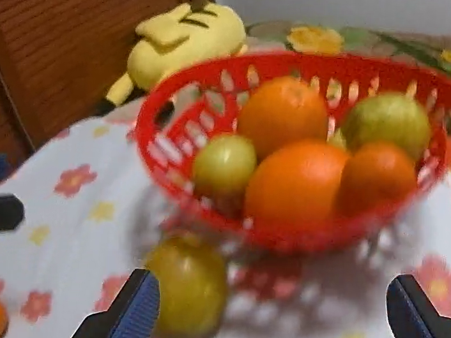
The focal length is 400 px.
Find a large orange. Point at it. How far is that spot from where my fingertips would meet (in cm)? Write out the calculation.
Where the fingertips would meet: at (276, 281), depth ~ 12.9 cm
Large orange: at (284, 111), depth ~ 30.0 cm
Forward = object depth - fingertip depth = 30.0 - 12.9 = 17.1 cm
Right of the fingertips ~ 0.8 cm
Down from the fingertips ~ -8.4 cm
Distance = sqrt(forward**2 + right**2 + down**2) = sqrt(17.1**2 + 0.8**2 + (-8.4)**2) = 19.1 cm
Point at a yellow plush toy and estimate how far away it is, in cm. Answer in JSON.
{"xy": [203, 30], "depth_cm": 105.2}
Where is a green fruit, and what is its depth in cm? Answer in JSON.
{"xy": [387, 117], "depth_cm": 26.2}
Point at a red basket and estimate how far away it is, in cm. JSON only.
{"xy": [220, 85], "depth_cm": 36.2}
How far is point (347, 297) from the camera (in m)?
0.261
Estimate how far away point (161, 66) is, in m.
0.959
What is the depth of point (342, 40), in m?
1.252
